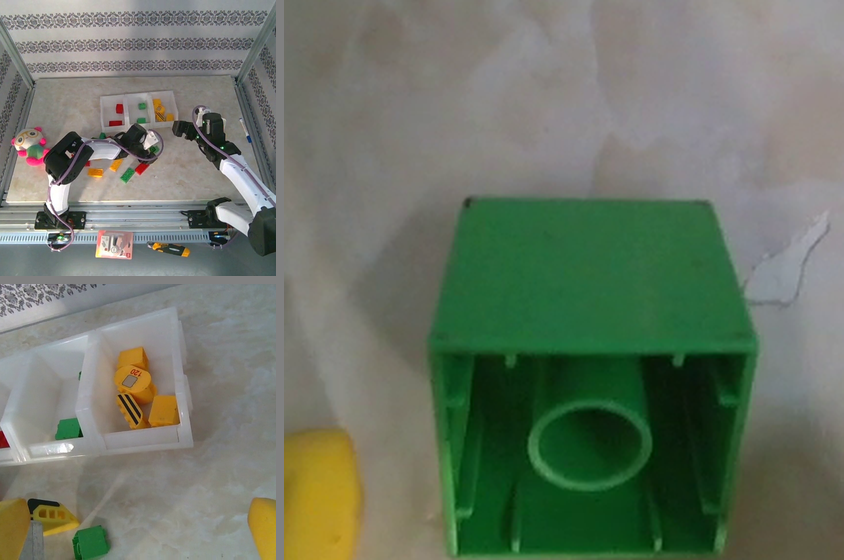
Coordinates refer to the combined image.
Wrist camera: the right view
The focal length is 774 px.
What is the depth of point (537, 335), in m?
0.073
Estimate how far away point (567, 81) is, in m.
0.114
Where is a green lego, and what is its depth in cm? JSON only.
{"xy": [588, 372], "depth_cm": 8.0}
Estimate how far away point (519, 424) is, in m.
0.089
